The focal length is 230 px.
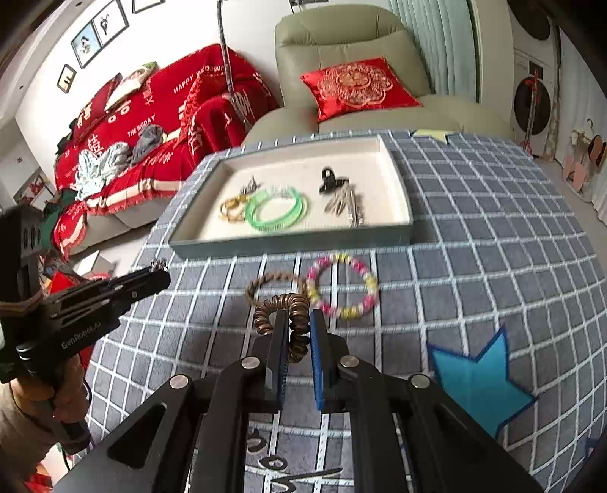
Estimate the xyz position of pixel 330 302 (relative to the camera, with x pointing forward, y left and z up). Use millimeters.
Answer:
(209, -30, -40)

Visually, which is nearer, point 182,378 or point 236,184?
point 182,378

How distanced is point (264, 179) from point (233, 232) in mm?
116

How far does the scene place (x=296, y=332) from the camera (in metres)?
0.114

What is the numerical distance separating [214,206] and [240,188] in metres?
0.052

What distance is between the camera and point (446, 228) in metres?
0.224

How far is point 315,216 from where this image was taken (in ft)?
0.916

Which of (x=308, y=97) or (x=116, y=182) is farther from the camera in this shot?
(x=116, y=182)

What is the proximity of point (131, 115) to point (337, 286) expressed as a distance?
6.303ft

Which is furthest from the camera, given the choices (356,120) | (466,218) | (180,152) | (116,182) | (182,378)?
(116,182)

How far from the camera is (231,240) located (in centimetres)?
24.7

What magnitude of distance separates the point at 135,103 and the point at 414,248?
6.353 feet

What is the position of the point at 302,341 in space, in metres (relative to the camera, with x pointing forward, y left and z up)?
(0.114, -0.003, -0.042)

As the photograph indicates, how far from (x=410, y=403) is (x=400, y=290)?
15.5cm

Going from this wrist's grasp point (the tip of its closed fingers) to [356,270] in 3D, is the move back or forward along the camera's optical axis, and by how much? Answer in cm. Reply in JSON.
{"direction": "forward", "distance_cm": 9.4}

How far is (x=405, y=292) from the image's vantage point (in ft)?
0.641

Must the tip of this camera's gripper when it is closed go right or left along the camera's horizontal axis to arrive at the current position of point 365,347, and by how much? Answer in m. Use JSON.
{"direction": "right", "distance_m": 0.055}

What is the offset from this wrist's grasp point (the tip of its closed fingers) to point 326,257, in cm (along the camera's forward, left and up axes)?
(10.5, -2.9, 3.8)

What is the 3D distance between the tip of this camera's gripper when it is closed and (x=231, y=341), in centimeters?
11.0

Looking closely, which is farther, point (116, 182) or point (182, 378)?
point (116, 182)

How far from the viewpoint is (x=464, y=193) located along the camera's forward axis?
0.249 metres

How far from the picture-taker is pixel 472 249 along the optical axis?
0.199 metres

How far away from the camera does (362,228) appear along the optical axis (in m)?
0.211

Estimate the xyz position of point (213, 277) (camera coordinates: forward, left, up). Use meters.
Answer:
(0.265, 0.099, -0.021)

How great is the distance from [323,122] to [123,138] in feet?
5.176

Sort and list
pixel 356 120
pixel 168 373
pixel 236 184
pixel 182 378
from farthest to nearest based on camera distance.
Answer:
pixel 356 120 → pixel 236 184 → pixel 168 373 → pixel 182 378

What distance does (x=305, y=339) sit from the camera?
0.114 meters
